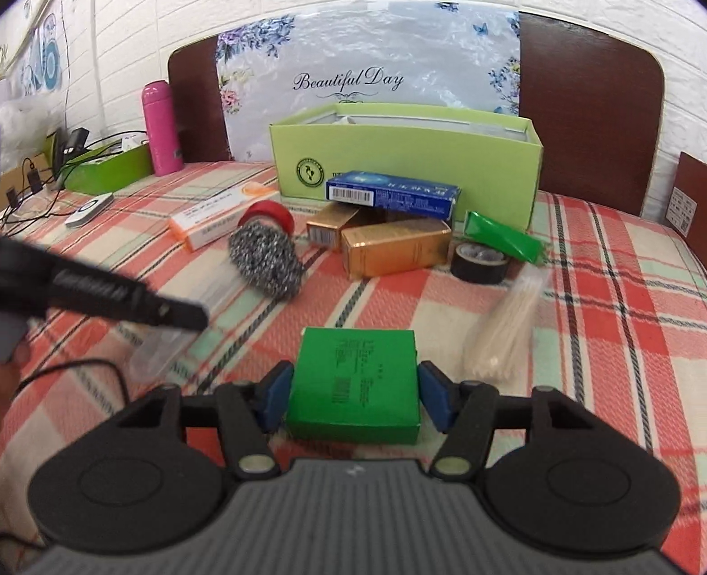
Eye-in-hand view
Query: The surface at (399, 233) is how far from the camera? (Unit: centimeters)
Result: about 23.7 centimeters
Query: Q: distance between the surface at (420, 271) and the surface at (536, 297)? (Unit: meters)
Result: about 0.100 meters
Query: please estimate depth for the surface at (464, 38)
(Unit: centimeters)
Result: about 31.6 centimeters
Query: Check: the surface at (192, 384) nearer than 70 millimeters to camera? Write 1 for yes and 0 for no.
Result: 0
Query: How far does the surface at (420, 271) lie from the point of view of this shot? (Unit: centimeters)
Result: about 25.0 centimeters
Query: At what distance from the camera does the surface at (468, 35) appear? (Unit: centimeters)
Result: about 31.2 centimeters
